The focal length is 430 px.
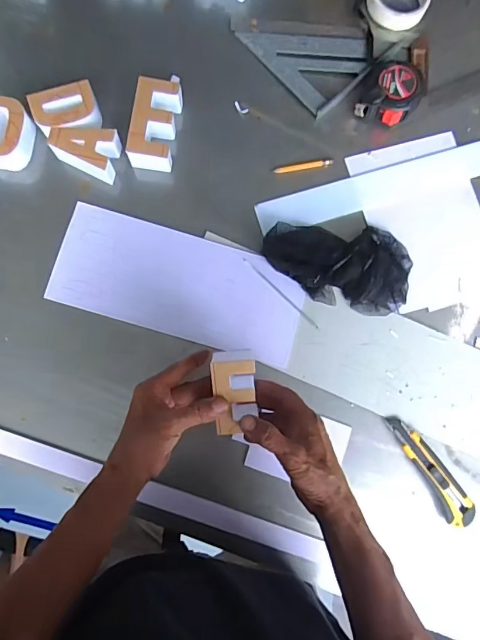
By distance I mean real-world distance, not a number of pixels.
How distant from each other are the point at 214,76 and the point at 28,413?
542 mm

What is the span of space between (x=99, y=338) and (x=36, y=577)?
0.955ft

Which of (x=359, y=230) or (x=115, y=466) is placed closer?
(x=115, y=466)

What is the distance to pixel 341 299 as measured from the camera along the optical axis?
23.44 inches

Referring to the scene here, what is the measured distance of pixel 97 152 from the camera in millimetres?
573

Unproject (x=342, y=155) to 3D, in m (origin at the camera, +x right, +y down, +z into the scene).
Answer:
(0.150, -0.242, 0.633)

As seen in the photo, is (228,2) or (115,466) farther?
(228,2)

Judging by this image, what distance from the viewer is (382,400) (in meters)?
0.592

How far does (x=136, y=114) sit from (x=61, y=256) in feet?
0.703

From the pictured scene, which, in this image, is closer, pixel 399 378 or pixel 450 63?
pixel 399 378

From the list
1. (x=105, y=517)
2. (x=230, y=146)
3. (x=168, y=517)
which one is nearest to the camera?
(x=105, y=517)

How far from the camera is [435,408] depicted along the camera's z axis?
0.598 meters

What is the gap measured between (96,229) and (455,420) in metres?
0.557

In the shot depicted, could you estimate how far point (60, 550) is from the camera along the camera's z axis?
1.249ft

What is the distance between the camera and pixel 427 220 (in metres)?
0.635

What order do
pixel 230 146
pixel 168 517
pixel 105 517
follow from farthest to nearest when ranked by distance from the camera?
pixel 230 146 → pixel 168 517 → pixel 105 517

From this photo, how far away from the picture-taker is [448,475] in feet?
1.879

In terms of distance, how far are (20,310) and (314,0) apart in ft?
2.068

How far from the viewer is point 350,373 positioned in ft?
1.956

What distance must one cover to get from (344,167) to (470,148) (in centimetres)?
19.4

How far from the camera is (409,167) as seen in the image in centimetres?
64.2

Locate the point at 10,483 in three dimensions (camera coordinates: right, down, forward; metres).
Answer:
(-0.641, 0.458, 1.208)

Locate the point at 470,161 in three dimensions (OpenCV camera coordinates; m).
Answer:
(0.341, -0.234, 0.638)
